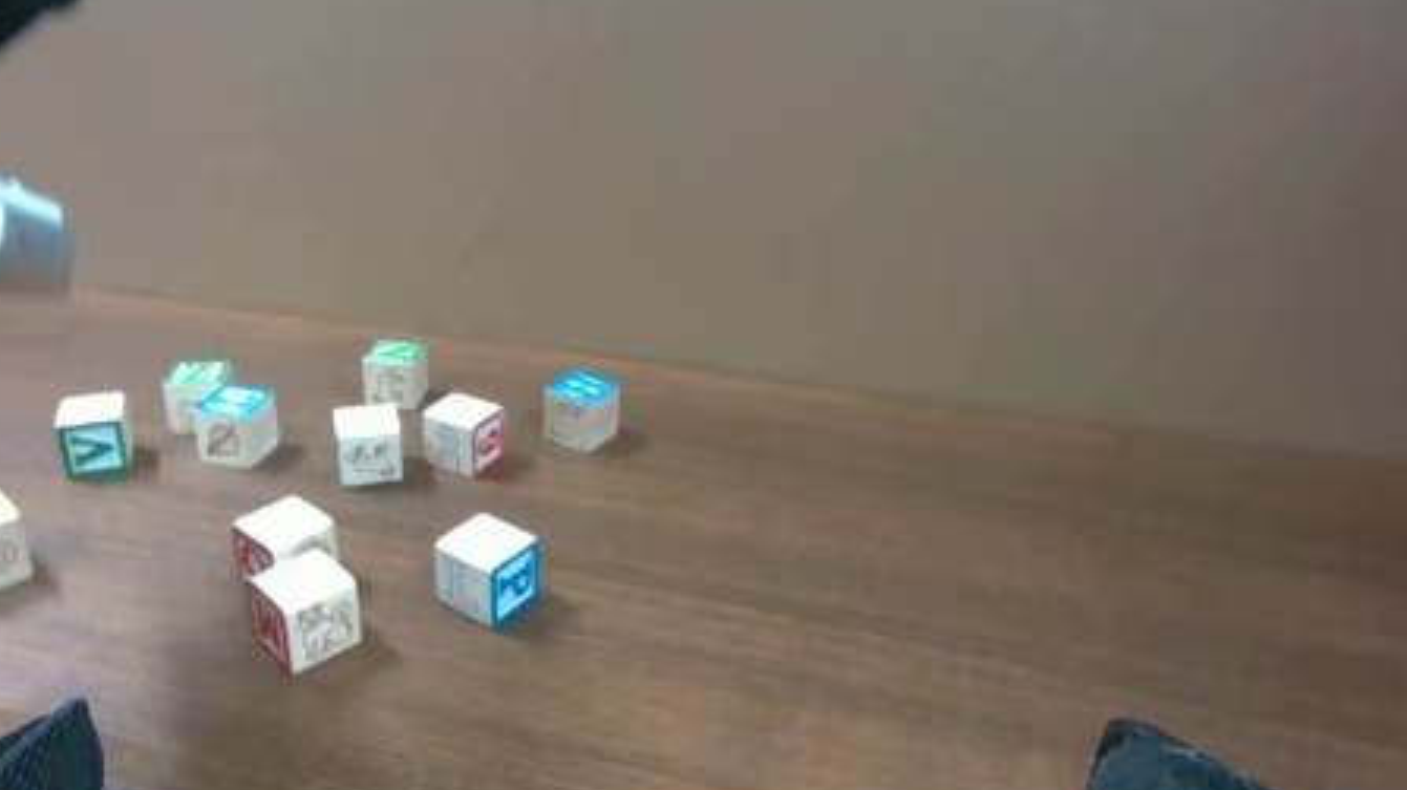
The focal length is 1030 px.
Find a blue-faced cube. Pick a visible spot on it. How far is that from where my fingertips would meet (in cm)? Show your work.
Where the fingertips would meet: at (592, 767), depth ≈ 9.5 cm
Blue-faced cube: at (489, 552), depth ≈ 39.9 cm
Forward = object depth − fingertip depth = 39.9 − 9.5 = 30.4 cm
Right of the fingertips ≈ -4.1 cm
Down from the fingertips ≈ 2.7 cm
Distance = √(forward² + right² + down²) = √(30.4² + (-4.1)² + 2.7²) = 30.8 cm
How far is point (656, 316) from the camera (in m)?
0.640
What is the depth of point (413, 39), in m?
0.605
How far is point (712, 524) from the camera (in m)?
0.478
